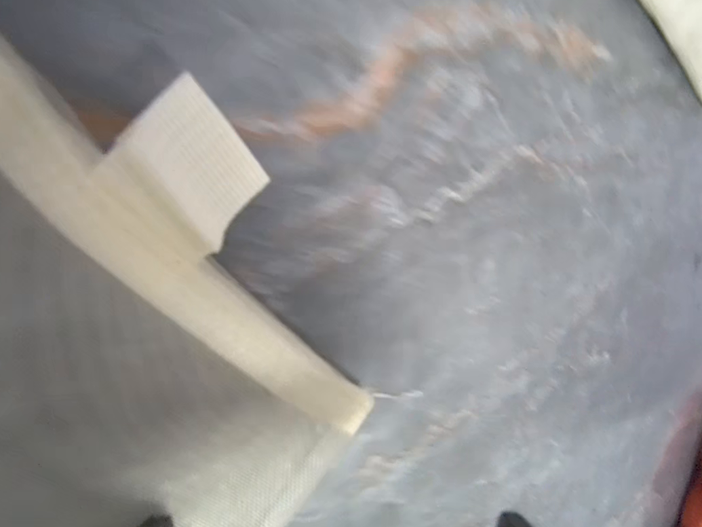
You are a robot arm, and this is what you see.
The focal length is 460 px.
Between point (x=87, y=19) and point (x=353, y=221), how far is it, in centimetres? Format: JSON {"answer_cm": 6.3}
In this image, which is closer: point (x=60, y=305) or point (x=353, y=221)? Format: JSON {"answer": "point (x=60, y=305)"}
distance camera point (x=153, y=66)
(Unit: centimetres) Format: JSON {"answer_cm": 7.5}
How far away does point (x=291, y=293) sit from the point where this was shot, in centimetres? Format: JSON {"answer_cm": 10.2}
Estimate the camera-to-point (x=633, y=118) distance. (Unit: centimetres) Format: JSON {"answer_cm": 18.2}
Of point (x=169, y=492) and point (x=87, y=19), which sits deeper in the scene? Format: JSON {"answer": "point (x=169, y=492)"}
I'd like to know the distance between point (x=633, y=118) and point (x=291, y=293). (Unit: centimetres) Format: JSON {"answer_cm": 15.4}
